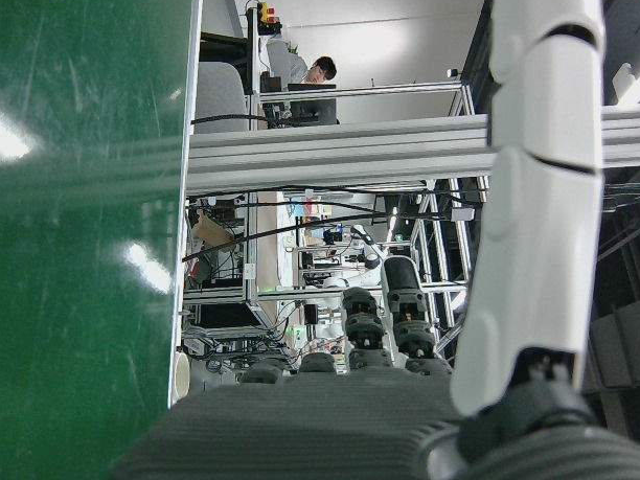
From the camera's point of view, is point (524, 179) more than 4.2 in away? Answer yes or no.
no
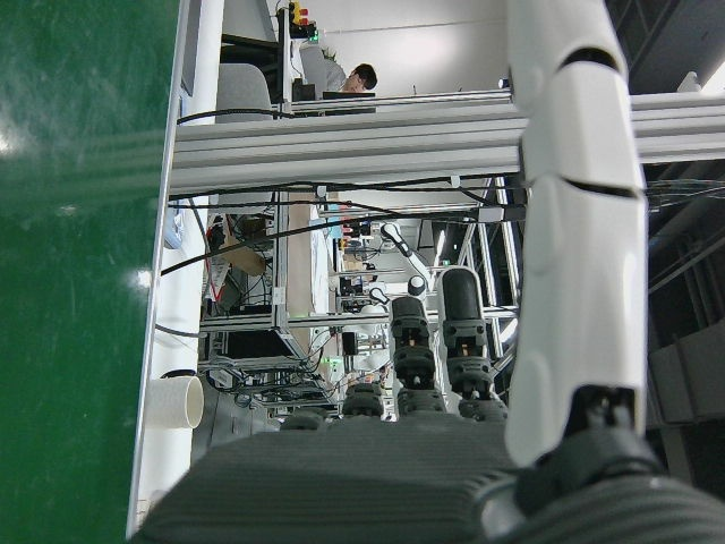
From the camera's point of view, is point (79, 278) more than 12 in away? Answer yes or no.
no
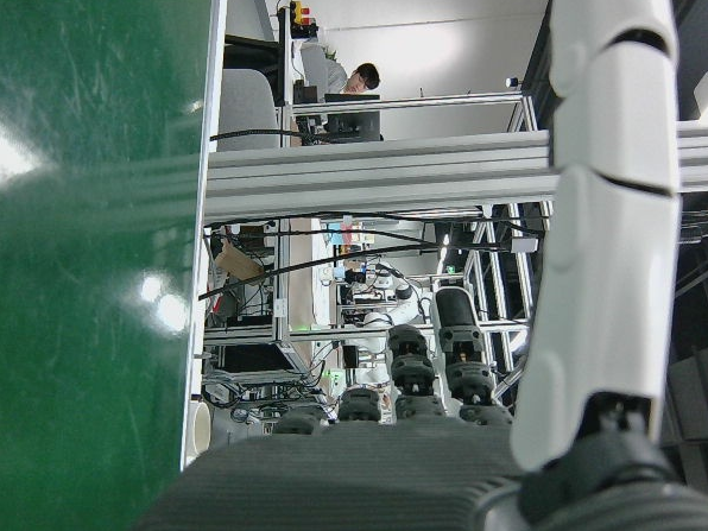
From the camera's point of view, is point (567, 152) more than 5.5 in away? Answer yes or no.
no
